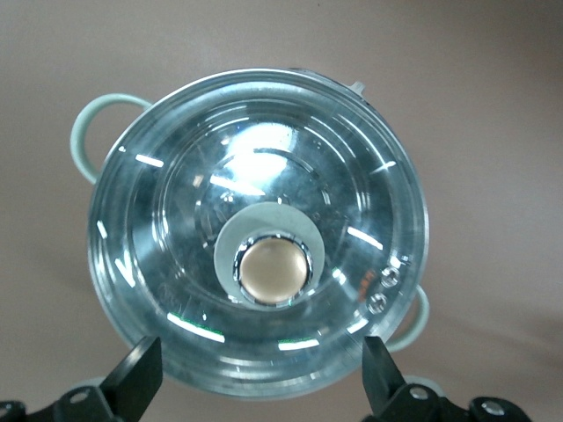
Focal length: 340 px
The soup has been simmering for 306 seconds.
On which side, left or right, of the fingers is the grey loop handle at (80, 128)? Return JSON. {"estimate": "left"}
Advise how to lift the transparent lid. Grip the central knob
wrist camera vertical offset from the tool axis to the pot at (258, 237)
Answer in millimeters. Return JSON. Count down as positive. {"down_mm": -47}
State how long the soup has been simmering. The soup has been simmering for 306 seconds.
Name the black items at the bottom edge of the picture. Gripper fingers
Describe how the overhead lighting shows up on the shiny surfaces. Bright, scattered reflections
